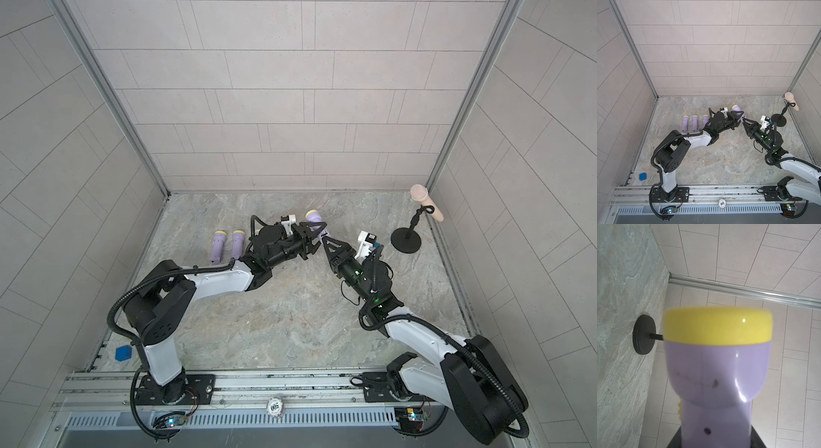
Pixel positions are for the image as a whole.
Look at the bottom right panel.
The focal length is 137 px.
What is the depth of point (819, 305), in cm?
63.6
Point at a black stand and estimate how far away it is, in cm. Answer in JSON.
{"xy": [643, 334], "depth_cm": 39.2}
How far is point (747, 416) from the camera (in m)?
0.068
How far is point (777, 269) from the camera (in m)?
0.497
